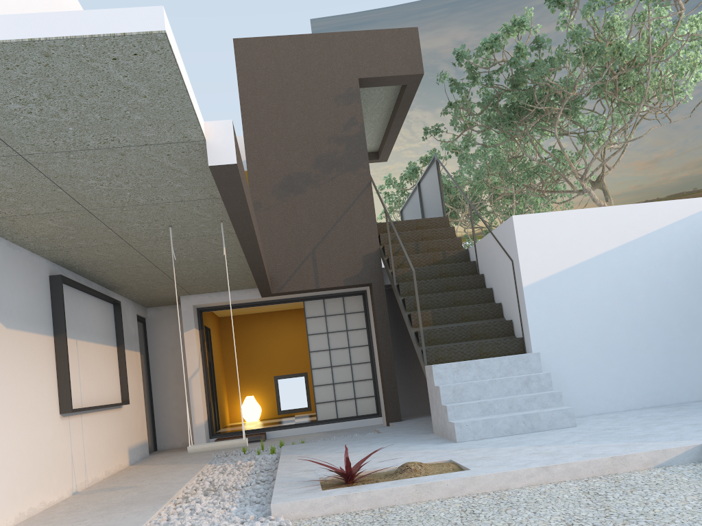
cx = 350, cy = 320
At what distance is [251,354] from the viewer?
463 inches

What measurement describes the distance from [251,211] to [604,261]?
4.06 metres

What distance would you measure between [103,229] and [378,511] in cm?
310

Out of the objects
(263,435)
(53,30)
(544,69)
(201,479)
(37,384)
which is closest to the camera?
(53,30)

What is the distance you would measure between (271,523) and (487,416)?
2863 mm

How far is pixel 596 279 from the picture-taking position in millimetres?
6635

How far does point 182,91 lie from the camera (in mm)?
2787

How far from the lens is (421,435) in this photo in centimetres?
642

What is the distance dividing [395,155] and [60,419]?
17668mm

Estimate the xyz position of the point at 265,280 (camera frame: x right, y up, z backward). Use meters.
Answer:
(-1.03, 0.48, -7.30)

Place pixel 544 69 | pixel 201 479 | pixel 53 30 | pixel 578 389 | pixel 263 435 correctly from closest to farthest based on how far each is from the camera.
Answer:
pixel 53 30, pixel 201 479, pixel 578 389, pixel 544 69, pixel 263 435

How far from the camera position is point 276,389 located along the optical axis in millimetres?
11749

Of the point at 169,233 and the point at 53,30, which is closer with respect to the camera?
the point at 53,30

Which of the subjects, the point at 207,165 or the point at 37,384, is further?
the point at 37,384

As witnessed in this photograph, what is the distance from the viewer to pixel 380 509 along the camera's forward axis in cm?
375

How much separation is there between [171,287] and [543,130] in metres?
6.47

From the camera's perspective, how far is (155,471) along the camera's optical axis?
21.7 ft

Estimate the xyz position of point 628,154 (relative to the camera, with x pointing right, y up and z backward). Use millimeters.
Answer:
(8841, 5288, -19297)

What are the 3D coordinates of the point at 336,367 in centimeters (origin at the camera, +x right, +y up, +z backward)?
(-22, -72, -920)

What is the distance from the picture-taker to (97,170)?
3616 millimetres

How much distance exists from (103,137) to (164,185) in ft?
2.75

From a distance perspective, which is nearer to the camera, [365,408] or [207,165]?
[207,165]

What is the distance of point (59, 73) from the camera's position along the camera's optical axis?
2.52 m
